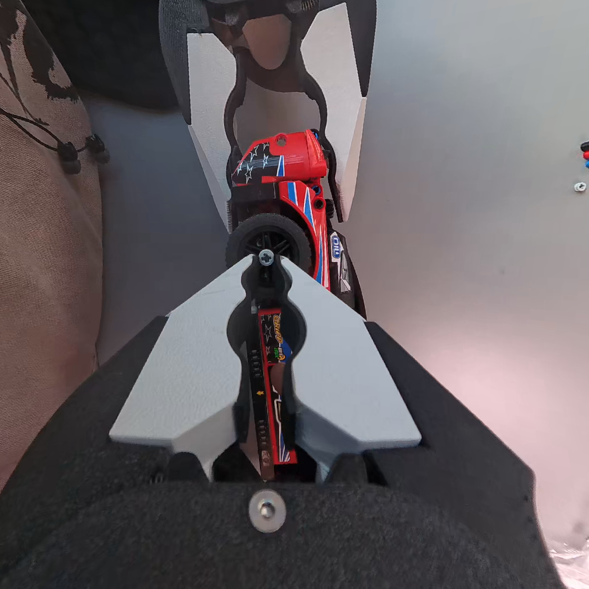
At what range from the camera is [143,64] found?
23.2cm

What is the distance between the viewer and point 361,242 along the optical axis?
29.5cm

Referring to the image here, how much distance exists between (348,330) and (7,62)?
256 millimetres

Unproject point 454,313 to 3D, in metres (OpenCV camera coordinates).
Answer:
(0.151, 0.018, 0.317)

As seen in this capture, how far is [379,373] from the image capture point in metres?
0.080

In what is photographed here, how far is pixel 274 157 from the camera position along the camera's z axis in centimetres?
15.4

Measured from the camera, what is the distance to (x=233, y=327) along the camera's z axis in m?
0.094

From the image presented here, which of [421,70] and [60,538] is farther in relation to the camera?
[421,70]

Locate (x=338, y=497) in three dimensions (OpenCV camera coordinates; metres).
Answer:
(0.007, 0.033, 0.053)

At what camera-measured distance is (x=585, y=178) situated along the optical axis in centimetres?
30.8

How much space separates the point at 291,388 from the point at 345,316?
0.107ft

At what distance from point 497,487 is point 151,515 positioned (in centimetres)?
5.9

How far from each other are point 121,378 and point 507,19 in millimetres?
386

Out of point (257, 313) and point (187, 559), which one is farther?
point (257, 313)

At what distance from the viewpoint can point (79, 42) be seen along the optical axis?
22.4cm

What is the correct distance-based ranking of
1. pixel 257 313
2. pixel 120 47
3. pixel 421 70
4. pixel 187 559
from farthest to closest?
pixel 421 70 > pixel 120 47 > pixel 257 313 > pixel 187 559

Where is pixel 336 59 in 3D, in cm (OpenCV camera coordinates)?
(2.0, -11.5, 15.6)

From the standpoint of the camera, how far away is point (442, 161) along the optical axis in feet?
0.952

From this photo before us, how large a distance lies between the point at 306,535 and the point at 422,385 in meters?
0.044

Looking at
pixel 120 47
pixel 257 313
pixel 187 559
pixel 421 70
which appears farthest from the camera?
pixel 421 70

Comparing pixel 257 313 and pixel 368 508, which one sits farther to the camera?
pixel 257 313

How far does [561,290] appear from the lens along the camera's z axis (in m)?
0.325

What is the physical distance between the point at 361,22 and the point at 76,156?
199mm
